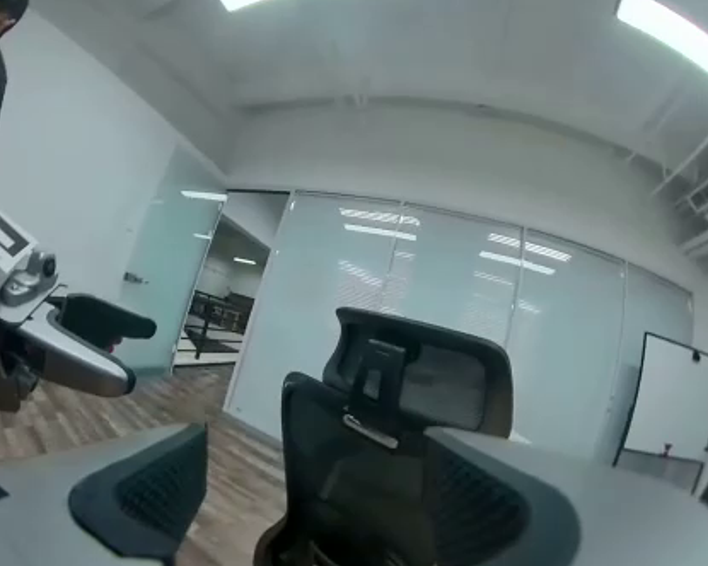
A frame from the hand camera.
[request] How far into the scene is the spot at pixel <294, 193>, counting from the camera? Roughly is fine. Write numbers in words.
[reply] Two hundred forty-seven centimetres
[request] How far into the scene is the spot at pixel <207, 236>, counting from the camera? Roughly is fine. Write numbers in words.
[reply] Two hundred fifty-four centimetres
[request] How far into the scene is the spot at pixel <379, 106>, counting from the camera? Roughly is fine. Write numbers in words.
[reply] Two hundred fifty-one centimetres
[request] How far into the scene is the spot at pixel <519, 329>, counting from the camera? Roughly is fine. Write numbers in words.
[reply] One hundred eighty-six centimetres
